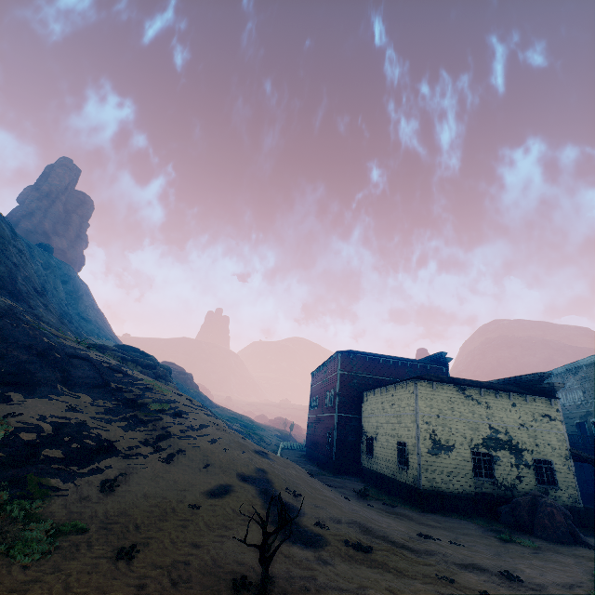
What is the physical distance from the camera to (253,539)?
29.2 feet

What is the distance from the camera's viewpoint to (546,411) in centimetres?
1948

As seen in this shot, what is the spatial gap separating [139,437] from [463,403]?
1879cm

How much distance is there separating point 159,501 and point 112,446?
4274 mm

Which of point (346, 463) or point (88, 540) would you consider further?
point (346, 463)

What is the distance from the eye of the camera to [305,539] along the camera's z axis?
942 cm

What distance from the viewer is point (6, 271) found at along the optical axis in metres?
27.5

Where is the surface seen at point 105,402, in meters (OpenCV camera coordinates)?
(-10.59, 5.77, 16.41)

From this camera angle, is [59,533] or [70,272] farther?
[70,272]

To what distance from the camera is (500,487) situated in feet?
56.9

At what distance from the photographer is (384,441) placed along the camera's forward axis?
22094mm

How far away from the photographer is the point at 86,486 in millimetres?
10359

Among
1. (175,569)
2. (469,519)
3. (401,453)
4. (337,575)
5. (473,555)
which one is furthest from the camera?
(401,453)

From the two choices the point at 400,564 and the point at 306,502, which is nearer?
the point at 400,564

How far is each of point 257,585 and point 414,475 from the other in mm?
13900

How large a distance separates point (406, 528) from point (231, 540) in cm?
773

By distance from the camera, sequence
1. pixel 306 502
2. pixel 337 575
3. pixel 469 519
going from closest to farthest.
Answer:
1. pixel 337 575
2. pixel 306 502
3. pixel 469 519

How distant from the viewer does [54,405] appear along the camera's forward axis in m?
13.8

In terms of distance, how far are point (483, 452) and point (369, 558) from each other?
13.0 meters

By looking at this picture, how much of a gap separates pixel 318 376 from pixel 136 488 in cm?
3101

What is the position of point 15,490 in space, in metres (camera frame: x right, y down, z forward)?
(-8.54, 5.84, 9.00)

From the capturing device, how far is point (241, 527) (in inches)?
373

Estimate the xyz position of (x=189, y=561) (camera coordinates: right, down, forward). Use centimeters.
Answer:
(-268, 652, 736)
